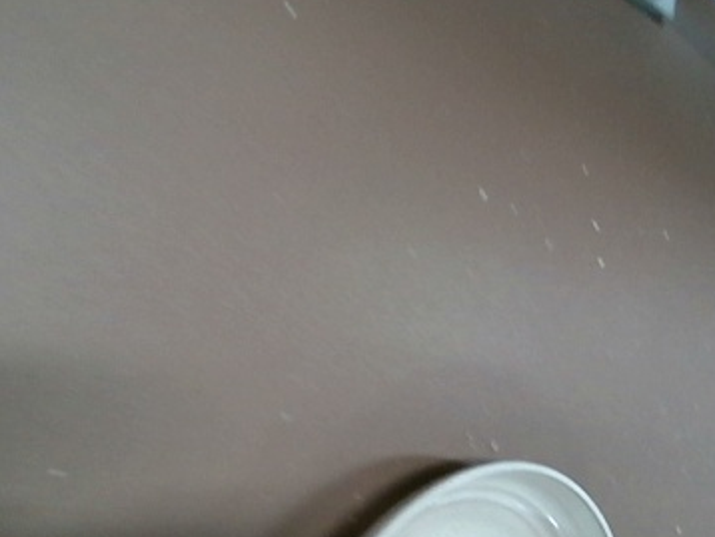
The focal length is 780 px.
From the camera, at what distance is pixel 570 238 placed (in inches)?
14.46

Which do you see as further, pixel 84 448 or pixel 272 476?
pixel 272 476

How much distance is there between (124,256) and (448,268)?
13.5 centimetres

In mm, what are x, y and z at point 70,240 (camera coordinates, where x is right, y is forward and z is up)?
(-81, 222, 8)

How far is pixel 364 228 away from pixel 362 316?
3.3 centimetres

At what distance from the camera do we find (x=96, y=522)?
0.23 m

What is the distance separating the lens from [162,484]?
0.789 feet

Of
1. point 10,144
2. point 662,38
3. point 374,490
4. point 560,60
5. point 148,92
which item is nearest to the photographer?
point 10,144

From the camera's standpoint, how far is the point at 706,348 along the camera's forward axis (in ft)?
1.48

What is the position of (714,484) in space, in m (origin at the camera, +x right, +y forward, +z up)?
(0.216, 0.459, -0.131)

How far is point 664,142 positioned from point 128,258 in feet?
1.01

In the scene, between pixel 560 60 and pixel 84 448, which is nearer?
pixel 84 448

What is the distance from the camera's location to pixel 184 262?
0.801 ft

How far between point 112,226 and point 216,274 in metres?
0.04

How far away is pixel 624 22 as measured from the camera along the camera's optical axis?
393 millimetres

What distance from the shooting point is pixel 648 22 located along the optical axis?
1.338 ft

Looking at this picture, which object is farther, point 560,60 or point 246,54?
point 560,60

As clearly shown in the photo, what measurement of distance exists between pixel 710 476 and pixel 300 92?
0.35 m

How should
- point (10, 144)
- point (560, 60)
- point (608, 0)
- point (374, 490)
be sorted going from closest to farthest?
point (10, 144) → point (374, 490) → point (560, 60) → point (608, 0)

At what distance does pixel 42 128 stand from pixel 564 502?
263mm

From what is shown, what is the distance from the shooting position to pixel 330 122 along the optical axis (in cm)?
27.8

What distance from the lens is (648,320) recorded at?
410 millimetres

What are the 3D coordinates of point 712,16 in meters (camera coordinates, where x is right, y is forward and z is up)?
(0.212, 0.451, 0.150)
